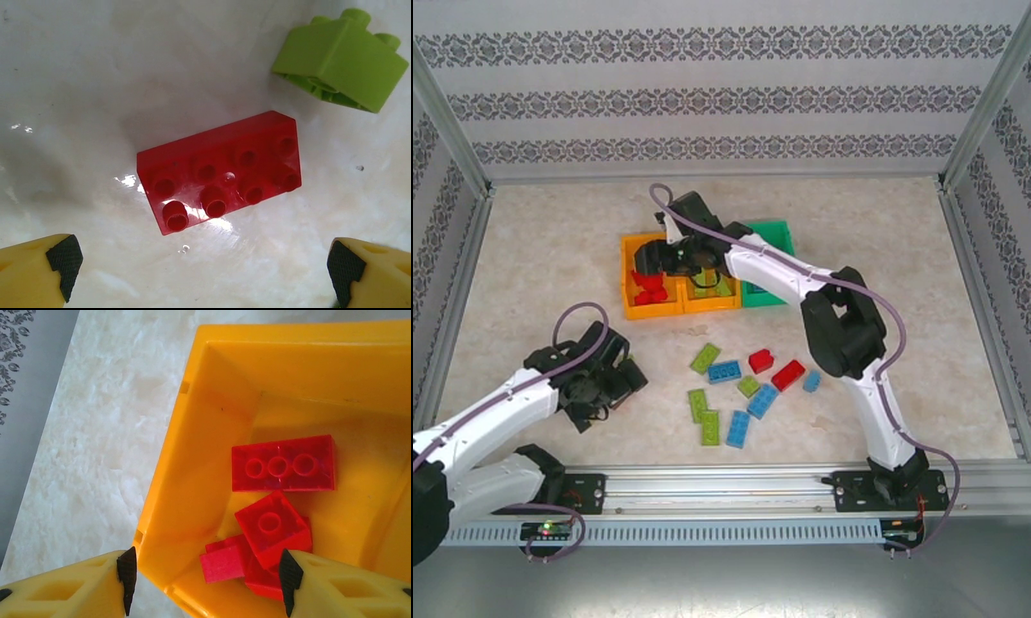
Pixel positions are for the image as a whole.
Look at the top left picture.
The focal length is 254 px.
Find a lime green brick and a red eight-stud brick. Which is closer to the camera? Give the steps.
Lime green brick: at (340, 58), depth ≈ 7.8 cm
Red eight-stud brick: at (221, 170), depth ≈ 9.9 cm
Comparison: 7.8 < 9.9
Answer: lime green brick
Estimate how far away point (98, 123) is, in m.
0.100
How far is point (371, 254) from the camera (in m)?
0.075
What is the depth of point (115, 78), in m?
0.095
